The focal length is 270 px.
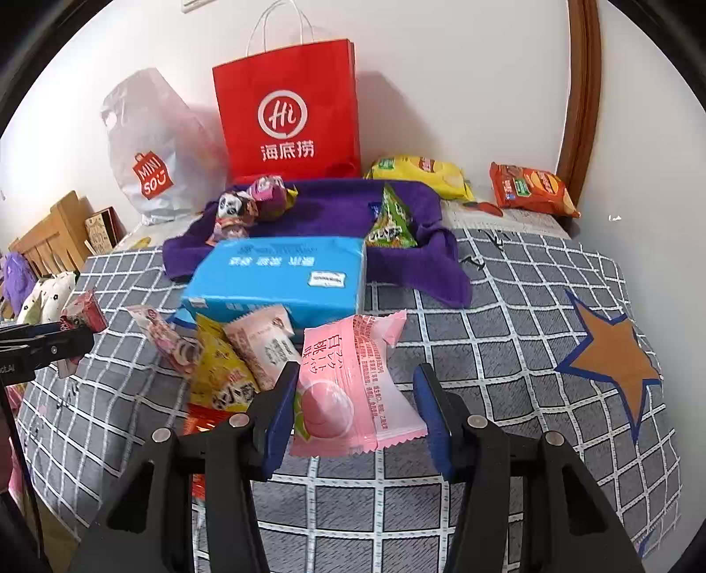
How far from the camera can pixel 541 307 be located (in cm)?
24.5

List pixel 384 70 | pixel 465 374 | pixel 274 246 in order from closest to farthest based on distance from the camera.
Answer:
pixel 465 374, pixel 274 246, pixel 384 70

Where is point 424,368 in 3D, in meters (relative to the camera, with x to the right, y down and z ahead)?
(0.027, 0.027, 0.105)

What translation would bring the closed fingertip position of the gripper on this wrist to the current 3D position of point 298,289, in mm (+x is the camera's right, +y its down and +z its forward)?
(-45, -44, 66)

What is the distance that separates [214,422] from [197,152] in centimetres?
44.7

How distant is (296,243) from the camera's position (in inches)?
9.16

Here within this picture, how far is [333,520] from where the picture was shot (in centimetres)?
12.8

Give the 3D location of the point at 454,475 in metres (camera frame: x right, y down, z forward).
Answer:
(0.027, 0.050, 0.062)

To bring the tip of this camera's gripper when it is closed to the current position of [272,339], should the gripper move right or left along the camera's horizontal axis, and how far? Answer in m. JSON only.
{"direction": "left", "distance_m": 0.064}

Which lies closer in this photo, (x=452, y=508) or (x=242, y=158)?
(x=452, y=508)

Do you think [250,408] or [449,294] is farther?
[449,294]

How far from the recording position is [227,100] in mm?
315

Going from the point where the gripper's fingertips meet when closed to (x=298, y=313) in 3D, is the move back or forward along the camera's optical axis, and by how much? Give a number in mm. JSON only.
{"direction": "forward", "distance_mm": 66}

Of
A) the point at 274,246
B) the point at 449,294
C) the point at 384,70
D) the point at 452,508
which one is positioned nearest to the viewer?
the point at 452,508

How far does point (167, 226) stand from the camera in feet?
1.364

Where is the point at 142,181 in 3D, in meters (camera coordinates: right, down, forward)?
(-0.422, -0.231, 0.368)

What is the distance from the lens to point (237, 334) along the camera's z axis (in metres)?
0.191

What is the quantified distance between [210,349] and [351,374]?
0.117 metres

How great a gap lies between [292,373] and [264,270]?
12.8 centimetres

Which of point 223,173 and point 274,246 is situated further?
point 223,173

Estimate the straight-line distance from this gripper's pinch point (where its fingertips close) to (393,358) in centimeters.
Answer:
8.9

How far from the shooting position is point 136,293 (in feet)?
0.920

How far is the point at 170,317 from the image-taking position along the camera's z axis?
0.252 m

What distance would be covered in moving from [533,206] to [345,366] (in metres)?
0.497

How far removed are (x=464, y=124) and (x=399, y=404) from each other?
1.786 ft

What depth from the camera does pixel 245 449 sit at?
6.6 centimetres

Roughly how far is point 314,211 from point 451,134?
0.322m
